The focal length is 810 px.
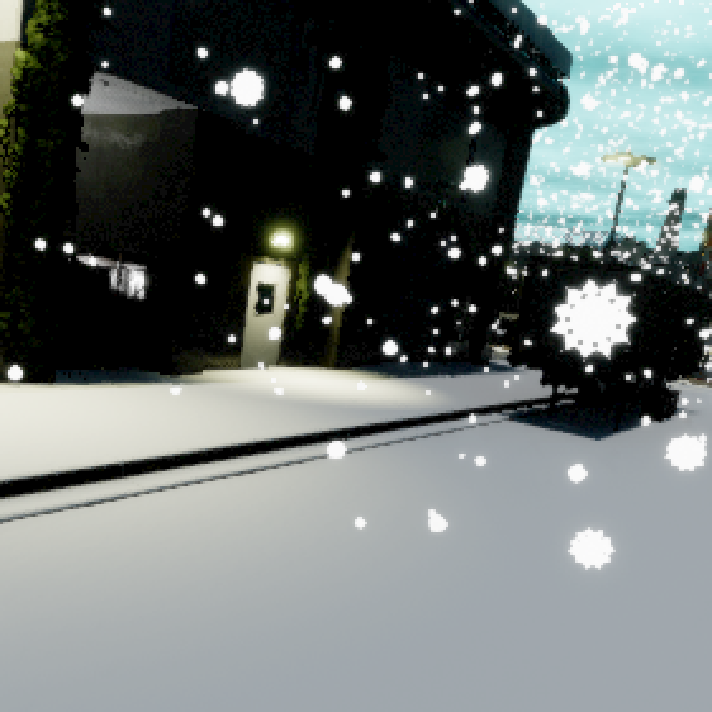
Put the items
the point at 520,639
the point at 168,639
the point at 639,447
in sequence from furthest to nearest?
the point at 639,447, the point at 520,639, the point at 168,639

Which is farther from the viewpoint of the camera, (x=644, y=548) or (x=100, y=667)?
(x=644, y=548)

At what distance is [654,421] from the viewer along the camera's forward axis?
2251cm

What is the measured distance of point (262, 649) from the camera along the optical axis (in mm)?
5342

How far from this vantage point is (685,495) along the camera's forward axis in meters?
13.1

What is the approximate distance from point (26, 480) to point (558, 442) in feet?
37.8

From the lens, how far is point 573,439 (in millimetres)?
17161

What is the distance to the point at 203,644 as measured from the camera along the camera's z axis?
17.3ft

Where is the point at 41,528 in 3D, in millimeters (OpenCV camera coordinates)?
(-2851, 1582, 6976)

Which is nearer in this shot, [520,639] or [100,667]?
[100,667]

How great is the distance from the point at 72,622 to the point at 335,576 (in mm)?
2491

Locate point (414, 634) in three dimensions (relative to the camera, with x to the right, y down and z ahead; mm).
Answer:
(436, 2158, 6029)

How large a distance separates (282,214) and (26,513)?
12.5 metres

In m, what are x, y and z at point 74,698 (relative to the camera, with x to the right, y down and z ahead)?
(-1.62, 1.98, 4.34)

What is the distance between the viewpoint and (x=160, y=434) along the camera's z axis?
10395mm

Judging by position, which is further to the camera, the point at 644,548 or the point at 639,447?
the point at 639,447

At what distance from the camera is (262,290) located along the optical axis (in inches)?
735

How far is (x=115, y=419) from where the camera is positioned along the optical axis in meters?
10.9

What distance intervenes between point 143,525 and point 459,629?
3168 millimetres

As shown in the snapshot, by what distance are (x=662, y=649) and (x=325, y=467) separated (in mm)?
5504

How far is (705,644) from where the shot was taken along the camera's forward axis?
6823 mm

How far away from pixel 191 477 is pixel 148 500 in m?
0.96

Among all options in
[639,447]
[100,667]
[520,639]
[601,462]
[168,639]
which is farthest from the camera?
[639,447]
